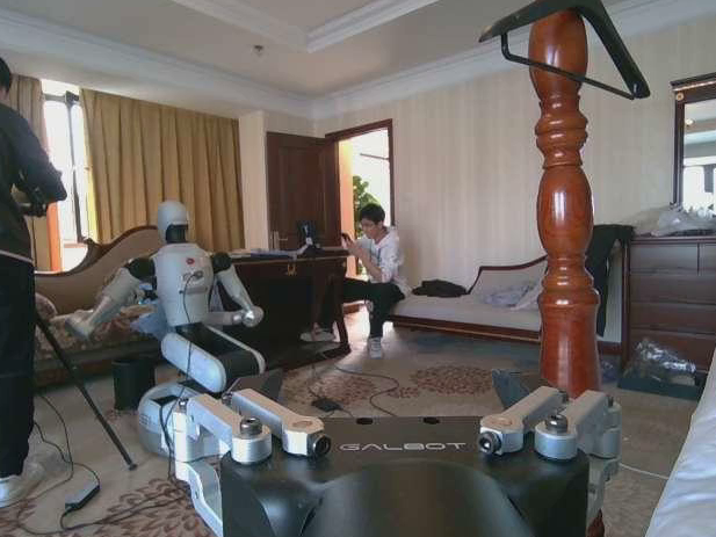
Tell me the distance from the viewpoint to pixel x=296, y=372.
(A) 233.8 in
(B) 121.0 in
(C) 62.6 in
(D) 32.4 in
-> B
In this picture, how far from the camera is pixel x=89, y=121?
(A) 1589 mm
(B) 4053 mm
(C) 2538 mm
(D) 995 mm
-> B
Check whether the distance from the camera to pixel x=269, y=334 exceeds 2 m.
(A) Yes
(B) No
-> A
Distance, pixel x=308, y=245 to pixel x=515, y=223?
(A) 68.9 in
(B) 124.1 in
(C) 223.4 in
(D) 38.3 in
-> A
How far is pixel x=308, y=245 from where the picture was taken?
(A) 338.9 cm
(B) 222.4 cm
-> A
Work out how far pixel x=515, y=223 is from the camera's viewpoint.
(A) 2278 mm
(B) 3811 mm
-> B
